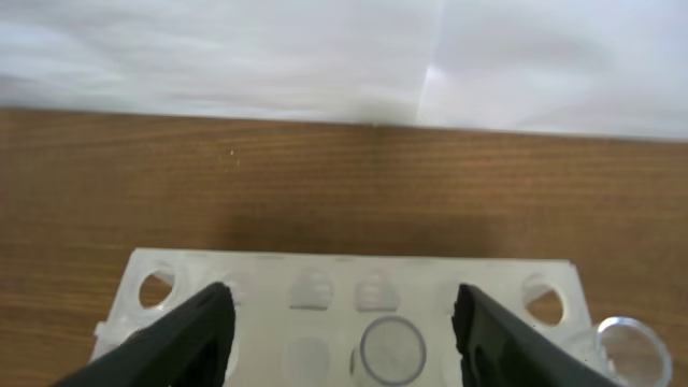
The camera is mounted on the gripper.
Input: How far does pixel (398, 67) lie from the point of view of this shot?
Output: About 9.6 in.
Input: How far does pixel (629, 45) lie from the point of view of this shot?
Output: About 8.5 in.
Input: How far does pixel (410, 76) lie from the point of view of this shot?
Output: About 9.8 in.
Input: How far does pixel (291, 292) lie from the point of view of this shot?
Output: About 5.4 in.
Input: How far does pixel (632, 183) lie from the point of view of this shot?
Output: About 10.2 in.
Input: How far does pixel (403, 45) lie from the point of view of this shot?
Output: About 9.0 in.
